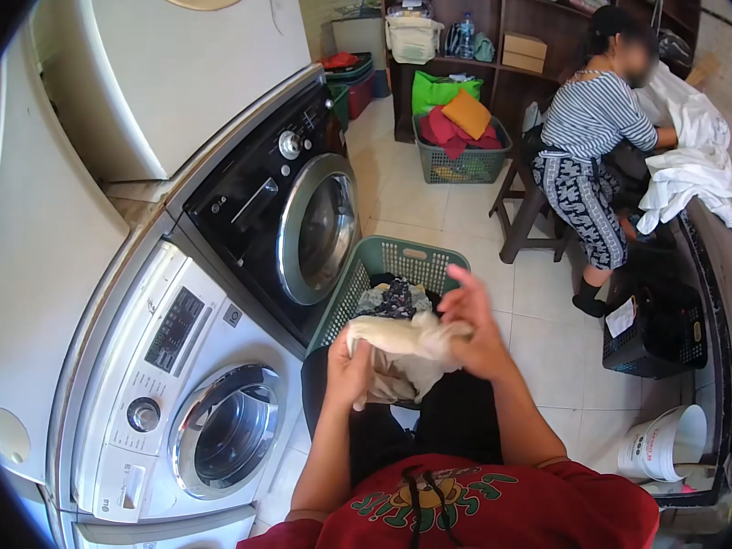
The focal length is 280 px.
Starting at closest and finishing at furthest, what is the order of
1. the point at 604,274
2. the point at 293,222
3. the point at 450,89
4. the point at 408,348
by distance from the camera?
the point at 408,348 → the point at 293,222 → the point at 604,274 → the point at 450,89

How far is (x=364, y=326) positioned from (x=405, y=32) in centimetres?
164.9

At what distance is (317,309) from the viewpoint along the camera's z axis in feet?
3.275

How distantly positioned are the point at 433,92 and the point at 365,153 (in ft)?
2.212

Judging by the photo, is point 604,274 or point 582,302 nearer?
point 604,274

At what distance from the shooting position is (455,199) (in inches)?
61.36

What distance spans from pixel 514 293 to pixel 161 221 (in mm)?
1318

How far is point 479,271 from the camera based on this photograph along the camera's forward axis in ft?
4.141

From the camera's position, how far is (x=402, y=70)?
1670 millimetres

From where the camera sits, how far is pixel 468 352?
28.1 centimetres

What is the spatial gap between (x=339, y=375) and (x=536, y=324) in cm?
108.1

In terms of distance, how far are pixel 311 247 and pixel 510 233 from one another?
89.9 cm

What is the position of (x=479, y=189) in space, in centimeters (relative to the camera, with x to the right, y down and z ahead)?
(69.0, -51.5, 156.6)

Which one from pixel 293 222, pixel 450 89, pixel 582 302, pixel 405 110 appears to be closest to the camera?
pixel 293 222

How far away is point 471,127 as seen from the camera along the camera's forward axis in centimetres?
129.4

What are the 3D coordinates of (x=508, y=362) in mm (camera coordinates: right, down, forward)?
(161, 102, 283)

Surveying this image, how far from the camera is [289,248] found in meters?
0.688

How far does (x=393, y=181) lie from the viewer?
5.692 ft

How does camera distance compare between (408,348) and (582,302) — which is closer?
(408,348)

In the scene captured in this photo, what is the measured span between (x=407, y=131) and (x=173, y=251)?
189.0cm

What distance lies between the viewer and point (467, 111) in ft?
4.154

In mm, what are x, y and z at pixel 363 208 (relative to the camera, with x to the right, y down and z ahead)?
(-19, -392, 1652)
